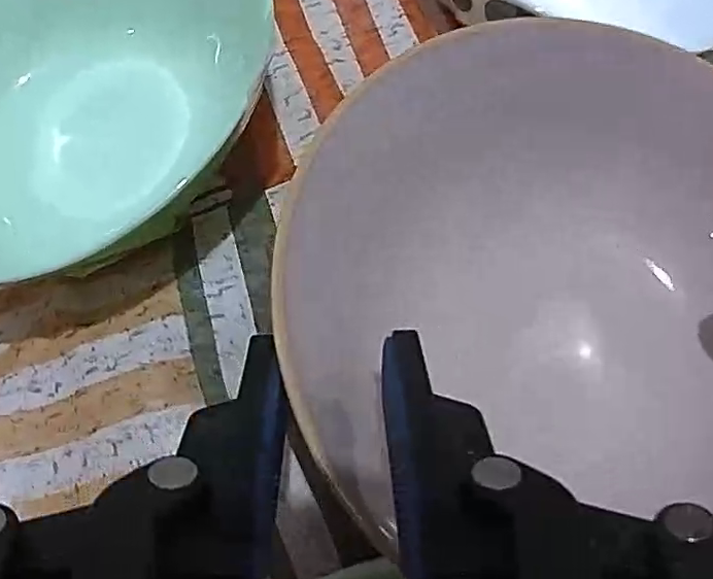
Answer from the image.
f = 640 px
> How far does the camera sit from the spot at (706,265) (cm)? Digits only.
16.9
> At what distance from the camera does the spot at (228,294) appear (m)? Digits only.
0.169
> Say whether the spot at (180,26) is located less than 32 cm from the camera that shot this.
yes
